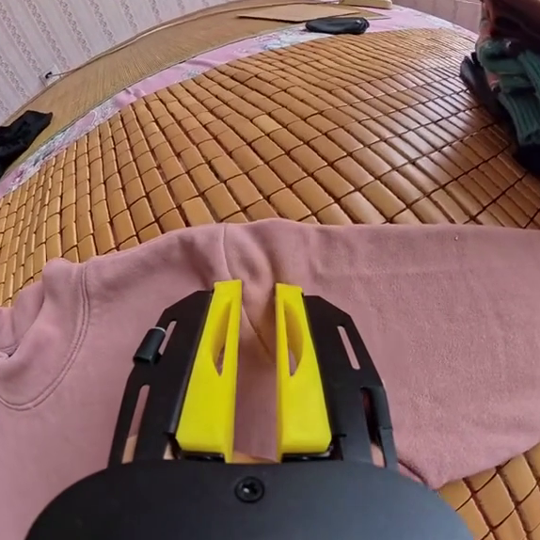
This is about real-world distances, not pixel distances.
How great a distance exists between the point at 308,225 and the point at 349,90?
0.265 meters

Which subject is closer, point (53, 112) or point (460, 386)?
point (460, 386)

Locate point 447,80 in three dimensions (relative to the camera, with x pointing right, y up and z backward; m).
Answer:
(0.315, 0.339, -0.337)

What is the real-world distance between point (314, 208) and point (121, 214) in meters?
0.206

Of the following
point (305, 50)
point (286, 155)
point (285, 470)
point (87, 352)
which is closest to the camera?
point (285, 470)

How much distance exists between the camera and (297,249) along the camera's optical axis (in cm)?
20.2

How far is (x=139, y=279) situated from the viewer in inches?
7.97

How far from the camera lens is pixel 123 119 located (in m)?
0.382

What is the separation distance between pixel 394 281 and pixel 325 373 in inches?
5.27

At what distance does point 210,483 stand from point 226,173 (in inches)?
10.51

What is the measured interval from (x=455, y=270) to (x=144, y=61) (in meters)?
0.886

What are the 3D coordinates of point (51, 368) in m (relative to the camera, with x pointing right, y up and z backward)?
(-0.194, -0.085, -0.175)

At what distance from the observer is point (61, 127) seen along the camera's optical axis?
18.27 inches

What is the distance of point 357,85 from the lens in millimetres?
334

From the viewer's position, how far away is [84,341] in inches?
7.37

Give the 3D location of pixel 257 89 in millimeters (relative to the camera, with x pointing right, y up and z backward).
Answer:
(-17, 276, -352)

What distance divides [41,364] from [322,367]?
0.246 metres

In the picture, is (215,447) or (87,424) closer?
(215,447)

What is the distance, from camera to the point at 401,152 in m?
0.252

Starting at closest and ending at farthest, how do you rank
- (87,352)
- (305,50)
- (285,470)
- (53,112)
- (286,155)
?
(285,470)
(87,352)
(286,155)
(305,50)
(53,112)

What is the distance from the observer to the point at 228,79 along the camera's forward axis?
1.280 ft

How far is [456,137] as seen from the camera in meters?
0.261
